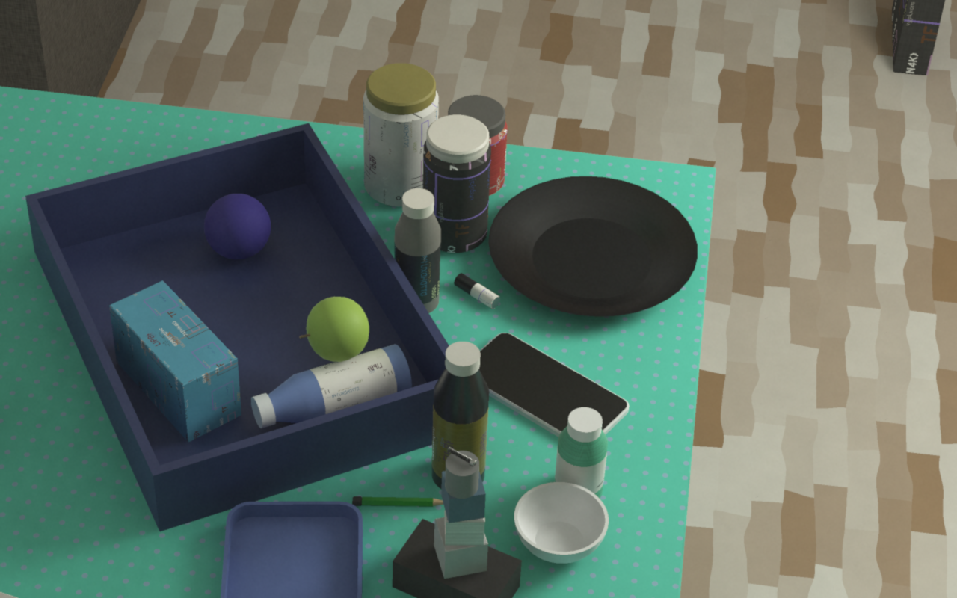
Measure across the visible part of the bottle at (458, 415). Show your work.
Actual span ~ 4.8 cm
Opposite edges: (433, 415), (487, 416)
Span in pixels = sqrt((487 - 433)**2 + (416 - 415)**2) = 54 px
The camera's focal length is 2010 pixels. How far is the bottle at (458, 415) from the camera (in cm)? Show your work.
Depth = focal length * actual span / span in pixels = 2010 * 4.8 / 54 = 178.7 cm
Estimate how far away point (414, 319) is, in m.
1.905
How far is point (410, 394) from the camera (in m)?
1.813
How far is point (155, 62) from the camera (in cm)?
343.6
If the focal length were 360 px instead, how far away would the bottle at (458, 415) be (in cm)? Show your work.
Depth = focal length * actual span / span in pixels = 360 * 4.8 / 54 = 32.0 cm
